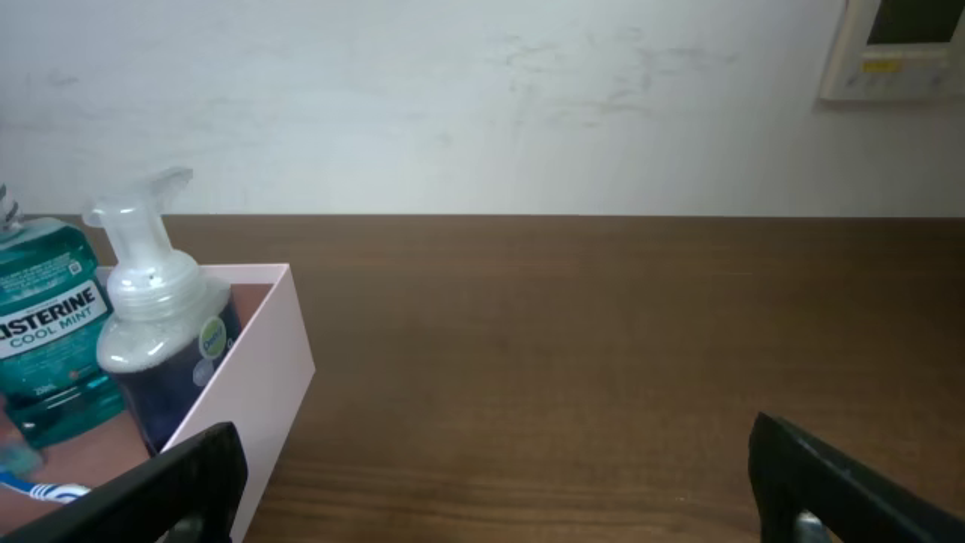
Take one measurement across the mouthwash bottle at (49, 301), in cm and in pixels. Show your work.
Actual size ≈ 14.4 cm
Opposite edges: (39, 220), (67, 439)
Apparent size = √((67 - 39)² + (439 - 220)²) = 221 px
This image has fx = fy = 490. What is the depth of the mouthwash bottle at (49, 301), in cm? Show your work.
Depth = focal length × actual size / apparent size = 490 × 14.4 / 221 = 31.9 cm
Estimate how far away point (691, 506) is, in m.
0.271
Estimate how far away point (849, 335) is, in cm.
39.8
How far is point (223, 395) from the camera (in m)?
0.237
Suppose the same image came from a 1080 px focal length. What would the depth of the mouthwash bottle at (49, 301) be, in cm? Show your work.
Depth = focal length × actual size / apparent size = 1080 × 14.4 / 221 = 70.4 cm
